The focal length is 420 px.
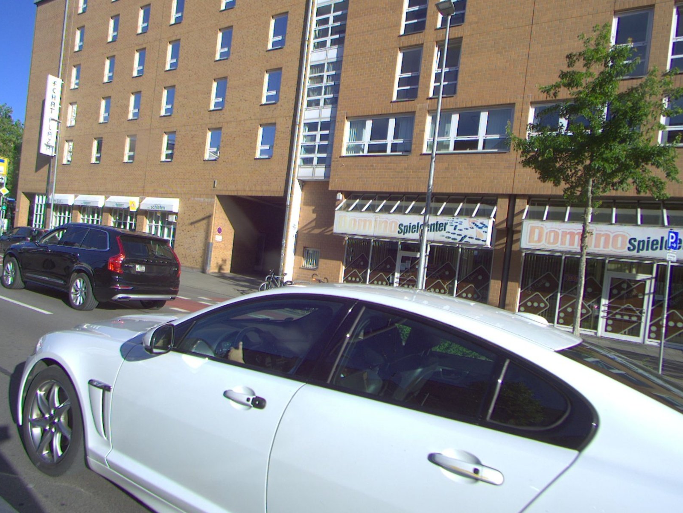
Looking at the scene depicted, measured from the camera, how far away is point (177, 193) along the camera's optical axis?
2499 cm

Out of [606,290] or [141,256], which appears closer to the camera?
[141,256]

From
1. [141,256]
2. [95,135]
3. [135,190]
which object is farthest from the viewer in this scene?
[95,135]

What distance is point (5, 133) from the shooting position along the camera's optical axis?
223 ft

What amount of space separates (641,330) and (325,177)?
44.5 feet

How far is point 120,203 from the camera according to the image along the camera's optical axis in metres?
27.1

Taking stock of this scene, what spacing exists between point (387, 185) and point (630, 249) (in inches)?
353

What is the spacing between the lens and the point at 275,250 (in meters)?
28.8

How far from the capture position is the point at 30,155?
3429 cm

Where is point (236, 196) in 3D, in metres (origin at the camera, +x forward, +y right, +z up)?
(22.63, -5.68, 3.15)

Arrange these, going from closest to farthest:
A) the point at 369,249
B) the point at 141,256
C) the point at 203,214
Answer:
1. the point at 141,256
2. the point at 369,249
3. the point at 203,214

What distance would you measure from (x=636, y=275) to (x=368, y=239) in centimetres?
1013

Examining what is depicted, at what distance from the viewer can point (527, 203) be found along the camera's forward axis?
52.0 feet

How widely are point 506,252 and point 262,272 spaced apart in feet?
56.8

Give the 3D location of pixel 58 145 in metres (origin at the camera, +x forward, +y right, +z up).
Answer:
(29.11, -19.99, 7.49)

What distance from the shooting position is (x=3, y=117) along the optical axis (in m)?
68.9

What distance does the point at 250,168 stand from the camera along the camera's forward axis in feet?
73.0

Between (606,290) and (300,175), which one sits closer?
(606,290)

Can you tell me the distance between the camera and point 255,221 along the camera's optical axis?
2644 cm

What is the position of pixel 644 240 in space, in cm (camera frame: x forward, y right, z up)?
(1350, 939, 48)

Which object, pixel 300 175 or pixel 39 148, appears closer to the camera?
pixel 300 175

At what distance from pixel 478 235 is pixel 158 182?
19.7 metres

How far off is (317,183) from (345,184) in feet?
6.90
